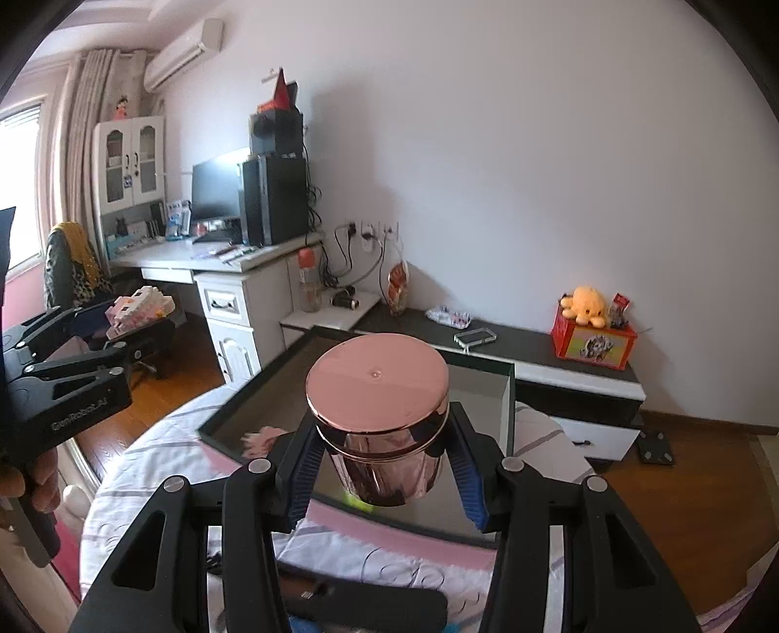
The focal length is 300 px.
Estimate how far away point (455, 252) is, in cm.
118.4
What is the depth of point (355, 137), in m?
1.100
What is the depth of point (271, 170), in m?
0.981
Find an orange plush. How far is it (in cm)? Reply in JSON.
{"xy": [585, 306], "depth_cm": 90.3}
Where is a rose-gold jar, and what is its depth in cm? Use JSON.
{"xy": [377, 394], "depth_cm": 8.7}
